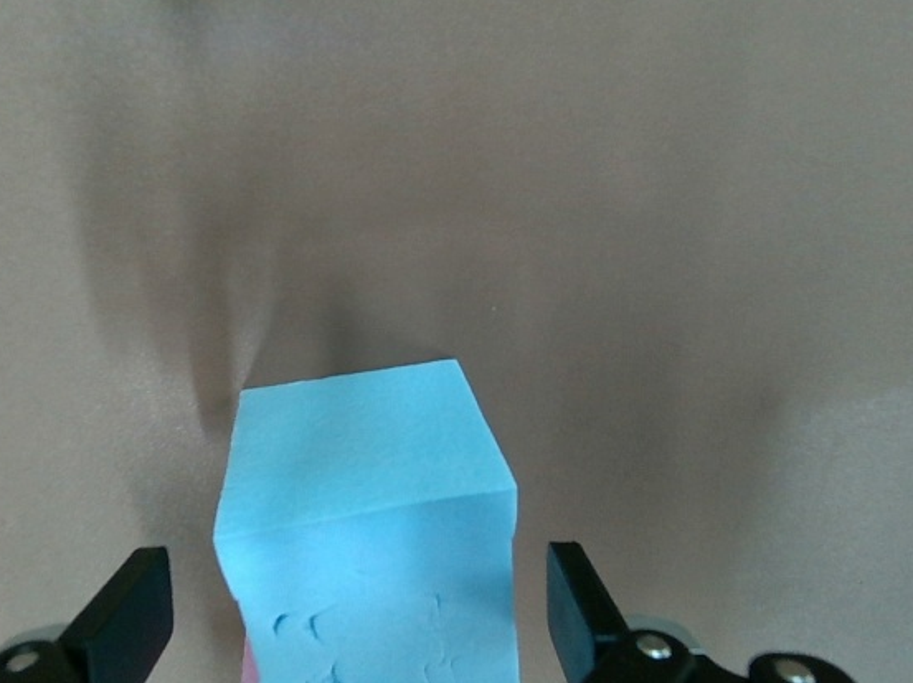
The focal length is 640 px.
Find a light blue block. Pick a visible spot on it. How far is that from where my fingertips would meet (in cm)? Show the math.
Where the fingertips would meet: pixel (359, 555), depth ≈ 16.4 cm
Light blue block: pixel (367, 522), depth ≈ 11.8 cm
Ahead = object depth - fingertip depth = 11.8 - 16.4 = -4.6 cm
Right of the fingertips ≈ 0.4 cm
Down from the fingertips ≈ -2.3 cm
Straight-line distance = √(ahead² + right² + down²) = √((-4.6)² + 0.4² + (-2.3)²) = 5.2 cm
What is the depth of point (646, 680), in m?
0.096
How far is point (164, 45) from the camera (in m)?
0.137
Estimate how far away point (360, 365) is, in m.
0.171
